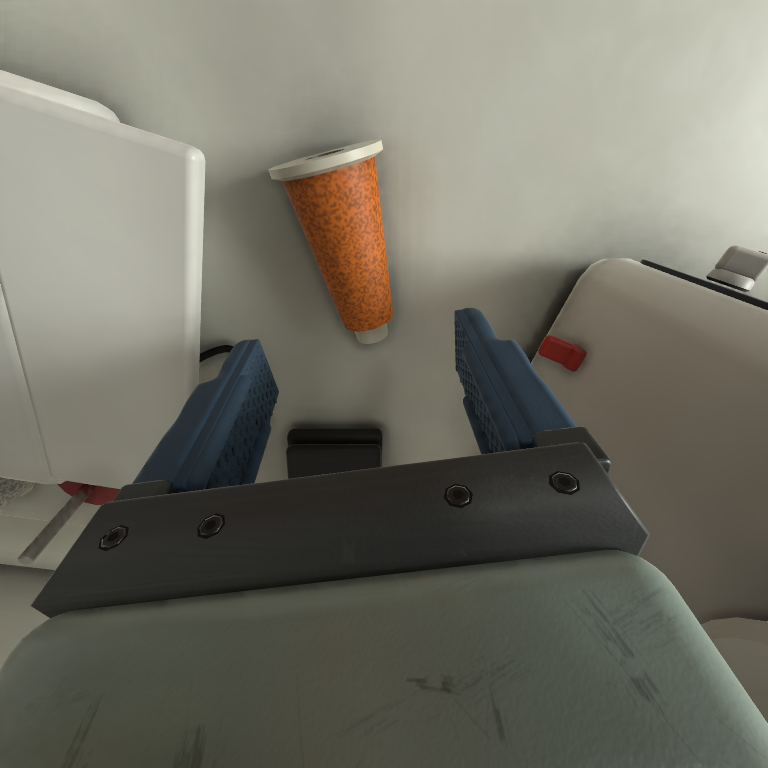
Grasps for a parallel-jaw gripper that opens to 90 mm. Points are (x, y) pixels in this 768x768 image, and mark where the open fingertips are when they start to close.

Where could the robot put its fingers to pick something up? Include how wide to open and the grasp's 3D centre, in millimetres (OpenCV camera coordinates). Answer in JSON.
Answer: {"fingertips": [[301, 260], [403, 235]], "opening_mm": 65, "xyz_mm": [-20, -85, 222]}

